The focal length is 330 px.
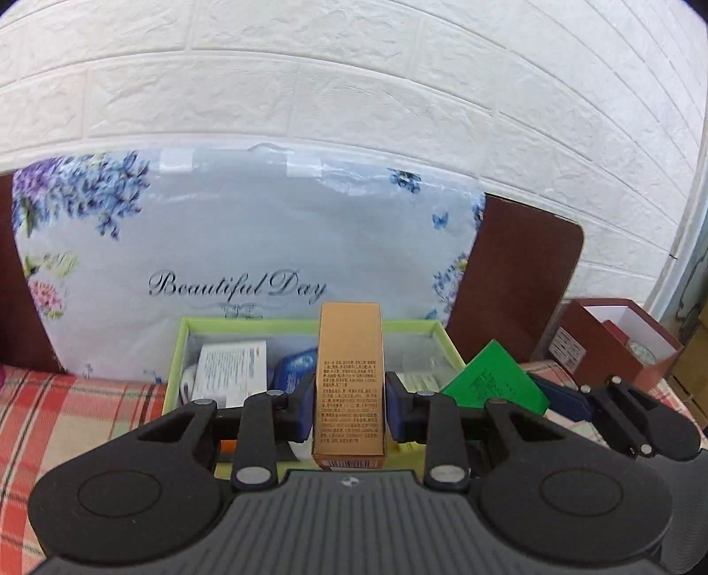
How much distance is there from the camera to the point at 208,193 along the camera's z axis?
0.245 meters

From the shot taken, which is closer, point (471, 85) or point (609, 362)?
point (471, 85)

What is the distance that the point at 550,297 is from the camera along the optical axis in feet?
1.389

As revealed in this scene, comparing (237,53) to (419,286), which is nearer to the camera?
(237,53)

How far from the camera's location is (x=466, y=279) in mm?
363

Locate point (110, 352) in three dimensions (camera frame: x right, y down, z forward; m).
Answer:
(-0.271, 0.060, 0.298)

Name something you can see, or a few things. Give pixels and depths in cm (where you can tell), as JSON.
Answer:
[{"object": "light green storage box", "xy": [447, 342], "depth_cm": 34.9}, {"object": "narrow gold carton", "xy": [349, 376], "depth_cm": 14.0}, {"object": "plaid tablecloth", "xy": [66, 407]}]

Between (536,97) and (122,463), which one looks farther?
(536,97)

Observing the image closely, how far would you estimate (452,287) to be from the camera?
14.29 inches

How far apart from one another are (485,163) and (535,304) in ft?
0.729

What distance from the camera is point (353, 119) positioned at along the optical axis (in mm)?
263

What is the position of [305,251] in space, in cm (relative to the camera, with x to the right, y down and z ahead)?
(-4.0, -4.4, 29.5)

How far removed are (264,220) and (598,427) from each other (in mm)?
294

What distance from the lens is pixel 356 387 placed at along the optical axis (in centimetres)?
13.7

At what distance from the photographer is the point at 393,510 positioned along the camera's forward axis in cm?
5.0

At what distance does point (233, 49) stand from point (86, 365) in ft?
1.232

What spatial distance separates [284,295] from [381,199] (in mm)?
129

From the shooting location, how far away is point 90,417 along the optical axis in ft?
0.858
